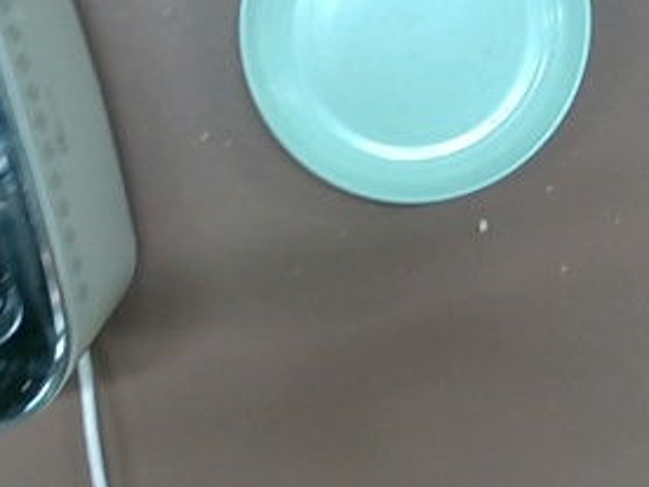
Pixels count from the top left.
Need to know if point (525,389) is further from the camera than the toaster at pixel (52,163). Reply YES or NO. YES
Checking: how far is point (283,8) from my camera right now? 20.4 inches
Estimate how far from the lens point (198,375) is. 22.8 inches
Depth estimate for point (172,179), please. 21.6 inches
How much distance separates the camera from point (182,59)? 21.0 inches
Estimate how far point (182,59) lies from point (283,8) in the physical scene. 2.7 inches
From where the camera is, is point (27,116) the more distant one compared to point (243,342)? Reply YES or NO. NO
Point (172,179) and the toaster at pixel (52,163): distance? 5.9 inches
